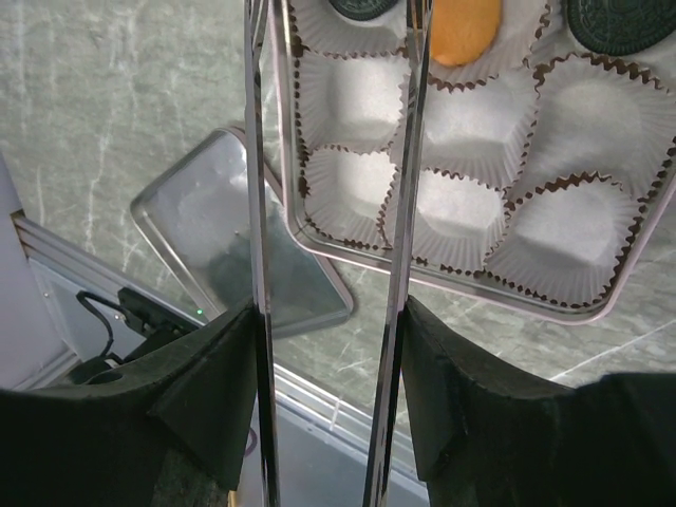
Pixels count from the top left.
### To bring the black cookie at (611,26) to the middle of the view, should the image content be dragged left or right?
left

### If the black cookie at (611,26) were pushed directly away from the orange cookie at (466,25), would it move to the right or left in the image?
right

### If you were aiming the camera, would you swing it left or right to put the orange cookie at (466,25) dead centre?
right

